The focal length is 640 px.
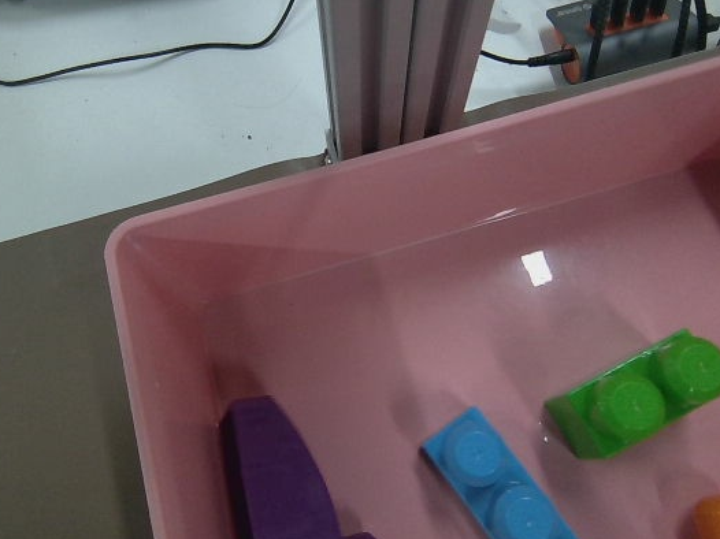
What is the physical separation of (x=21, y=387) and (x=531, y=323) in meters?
0.269

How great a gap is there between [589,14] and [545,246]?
0.238m

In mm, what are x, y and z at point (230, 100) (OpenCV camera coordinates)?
(-102, -134, 497)

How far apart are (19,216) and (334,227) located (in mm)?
303

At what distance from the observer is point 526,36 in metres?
0.506

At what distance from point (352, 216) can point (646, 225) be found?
0.542ft

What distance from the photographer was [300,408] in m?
0.321

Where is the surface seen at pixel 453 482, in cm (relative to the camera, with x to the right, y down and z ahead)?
(4.1, 9.5, 28.8)

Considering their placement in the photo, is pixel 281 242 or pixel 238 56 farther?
pixel 238 56

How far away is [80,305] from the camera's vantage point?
1.121ft

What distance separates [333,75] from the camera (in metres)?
0.248

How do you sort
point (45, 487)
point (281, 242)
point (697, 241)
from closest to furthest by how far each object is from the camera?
point (281, 242), point (45, 487), point (697, 241)

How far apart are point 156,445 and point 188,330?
0.089 meters

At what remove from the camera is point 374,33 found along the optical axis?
228 mm

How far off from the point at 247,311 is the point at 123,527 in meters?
0.121

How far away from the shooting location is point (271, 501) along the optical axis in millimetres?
278

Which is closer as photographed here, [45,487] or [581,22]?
[45,487]

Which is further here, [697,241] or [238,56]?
[238,56]

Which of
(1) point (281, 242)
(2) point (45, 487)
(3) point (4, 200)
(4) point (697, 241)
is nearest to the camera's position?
(1) point (281, 242)

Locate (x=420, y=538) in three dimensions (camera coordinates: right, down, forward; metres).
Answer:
(0.028, 0.126, 0.303)

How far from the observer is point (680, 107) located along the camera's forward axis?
284 millimetres

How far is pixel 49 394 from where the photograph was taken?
0.329 metres

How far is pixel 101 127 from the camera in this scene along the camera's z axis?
493 mm
